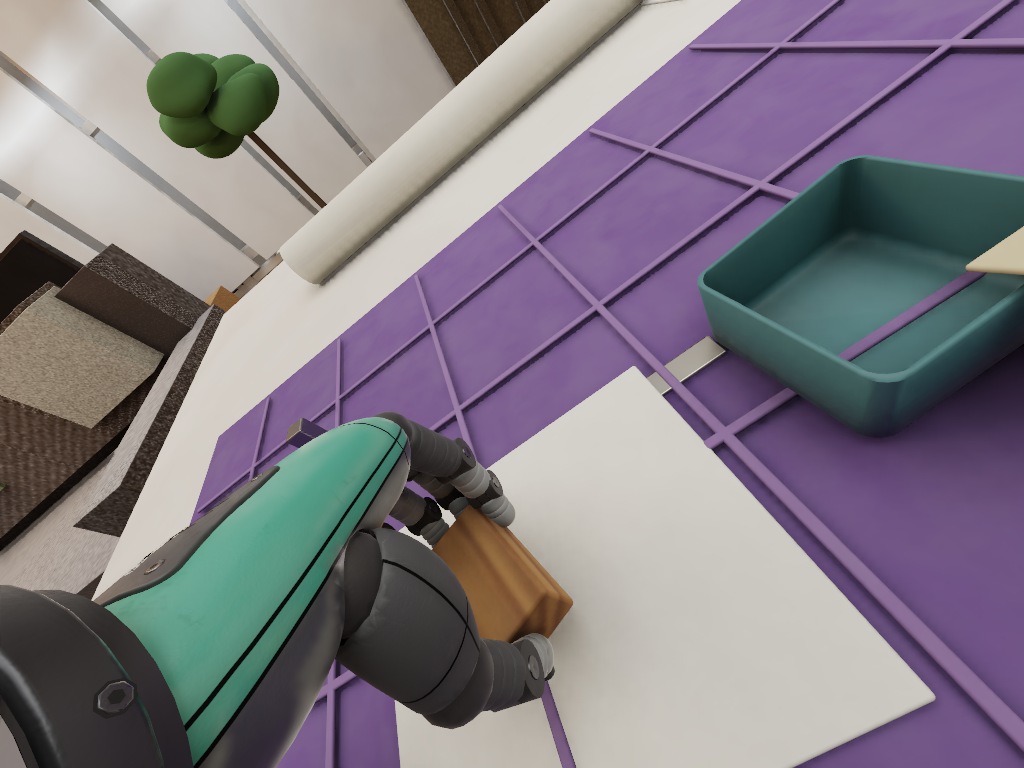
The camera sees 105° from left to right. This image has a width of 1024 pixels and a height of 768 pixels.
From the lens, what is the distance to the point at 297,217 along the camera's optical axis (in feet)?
8.82

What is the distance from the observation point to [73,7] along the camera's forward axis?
187.4 centimetres

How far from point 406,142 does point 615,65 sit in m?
0.36

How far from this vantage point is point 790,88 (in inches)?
12.90

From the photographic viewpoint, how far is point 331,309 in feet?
2.22

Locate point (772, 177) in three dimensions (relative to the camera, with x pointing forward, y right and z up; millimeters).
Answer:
(279, 184, 146)

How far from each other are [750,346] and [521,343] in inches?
6.96

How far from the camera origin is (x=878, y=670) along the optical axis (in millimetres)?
134

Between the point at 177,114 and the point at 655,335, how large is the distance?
2307mm

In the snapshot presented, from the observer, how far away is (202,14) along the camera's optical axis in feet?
6.59

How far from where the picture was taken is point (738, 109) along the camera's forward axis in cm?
35.0

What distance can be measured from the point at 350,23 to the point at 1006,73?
292.6cm

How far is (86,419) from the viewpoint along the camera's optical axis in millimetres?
1520

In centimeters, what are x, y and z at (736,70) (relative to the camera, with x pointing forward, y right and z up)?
(38.5, 21.9, 30.6)

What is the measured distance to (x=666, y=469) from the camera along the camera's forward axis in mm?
208

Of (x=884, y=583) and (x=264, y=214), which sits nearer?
(x=884, y=583)

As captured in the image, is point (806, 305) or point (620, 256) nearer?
point (806, 305)

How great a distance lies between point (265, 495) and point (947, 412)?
24.7 cm

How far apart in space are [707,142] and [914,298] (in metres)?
0.23

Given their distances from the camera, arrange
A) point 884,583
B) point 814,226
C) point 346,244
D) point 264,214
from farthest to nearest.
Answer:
point 264,214, point 346,244, point 814,226, point 884,583

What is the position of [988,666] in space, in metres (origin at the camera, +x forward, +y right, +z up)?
(0.125, 0.151, -0.090)

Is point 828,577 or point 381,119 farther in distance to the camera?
point 381,119

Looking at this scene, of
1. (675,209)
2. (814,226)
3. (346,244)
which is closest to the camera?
(814,226)
